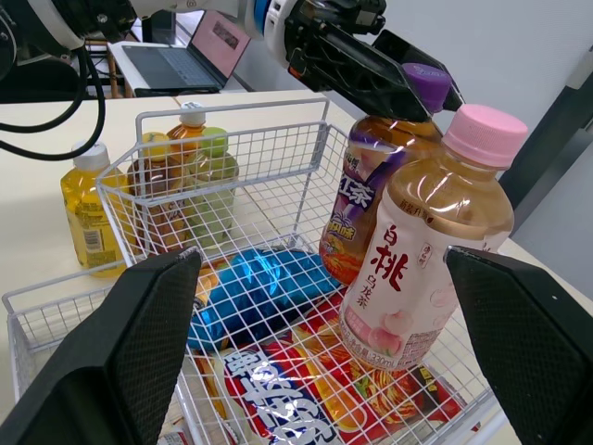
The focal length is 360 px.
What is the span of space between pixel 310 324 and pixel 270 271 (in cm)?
6.2

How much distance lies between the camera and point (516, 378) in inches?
2.84

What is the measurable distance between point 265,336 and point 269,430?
84 millimetres

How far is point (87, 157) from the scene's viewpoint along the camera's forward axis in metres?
0.336

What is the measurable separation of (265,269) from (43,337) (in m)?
0.218

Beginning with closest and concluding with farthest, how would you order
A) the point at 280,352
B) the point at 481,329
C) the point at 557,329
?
the point at 557,329
the point at 481,329
the point at 280,352

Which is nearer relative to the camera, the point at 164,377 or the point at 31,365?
the point at 164,377

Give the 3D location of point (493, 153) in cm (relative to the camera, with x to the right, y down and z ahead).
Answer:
(8.5, -3.1, 15.5)

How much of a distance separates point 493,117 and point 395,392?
0.715 feet

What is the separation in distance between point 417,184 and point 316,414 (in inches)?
7.18

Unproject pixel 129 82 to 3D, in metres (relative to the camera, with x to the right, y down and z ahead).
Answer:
(-0.448, -0.380, 0.958)

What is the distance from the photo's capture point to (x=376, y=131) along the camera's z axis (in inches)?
8.66

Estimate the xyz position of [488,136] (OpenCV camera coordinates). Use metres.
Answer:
(0.080, -0.037, 0.150)

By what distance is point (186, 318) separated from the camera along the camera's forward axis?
0.293ft

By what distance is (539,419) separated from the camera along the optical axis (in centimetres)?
6.5

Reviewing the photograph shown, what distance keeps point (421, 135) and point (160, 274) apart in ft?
0.600

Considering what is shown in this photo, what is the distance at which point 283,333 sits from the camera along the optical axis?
0.319 metres

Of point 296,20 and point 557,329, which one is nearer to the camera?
point 557,329

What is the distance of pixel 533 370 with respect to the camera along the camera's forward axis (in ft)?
0.221

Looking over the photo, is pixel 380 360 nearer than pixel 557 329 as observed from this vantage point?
No

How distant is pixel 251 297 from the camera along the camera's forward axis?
332 millimetres

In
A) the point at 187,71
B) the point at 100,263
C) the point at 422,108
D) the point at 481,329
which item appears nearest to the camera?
the point at 481,329

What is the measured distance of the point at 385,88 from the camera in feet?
0.639
